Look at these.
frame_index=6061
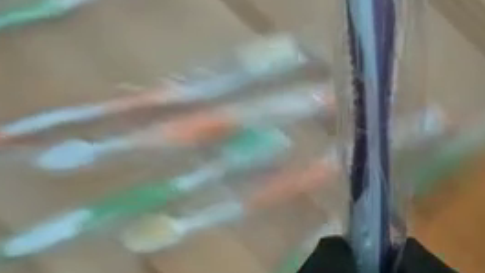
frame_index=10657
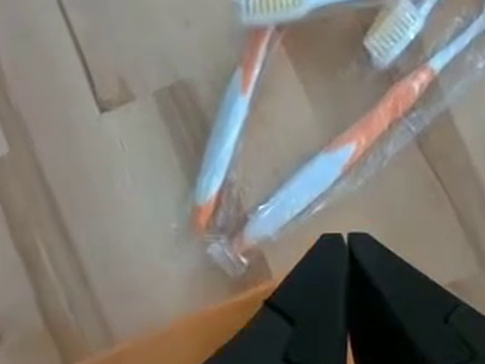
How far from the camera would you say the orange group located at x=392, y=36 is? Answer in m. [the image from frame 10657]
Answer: 0.230 meters
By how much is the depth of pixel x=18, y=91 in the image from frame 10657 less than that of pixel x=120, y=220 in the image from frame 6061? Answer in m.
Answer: 0.077 meters
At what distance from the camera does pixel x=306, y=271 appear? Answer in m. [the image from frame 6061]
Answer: 0.089 meters
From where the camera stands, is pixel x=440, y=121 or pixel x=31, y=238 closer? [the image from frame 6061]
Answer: pixel x=440, y=121
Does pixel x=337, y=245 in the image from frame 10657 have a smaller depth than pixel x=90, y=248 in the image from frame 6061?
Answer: yes
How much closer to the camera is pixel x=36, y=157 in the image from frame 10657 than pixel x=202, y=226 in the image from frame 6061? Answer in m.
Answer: 0.067 meters
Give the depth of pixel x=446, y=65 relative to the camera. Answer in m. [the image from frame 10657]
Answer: 0.236 meters
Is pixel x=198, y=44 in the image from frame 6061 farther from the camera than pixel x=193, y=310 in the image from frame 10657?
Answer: yes
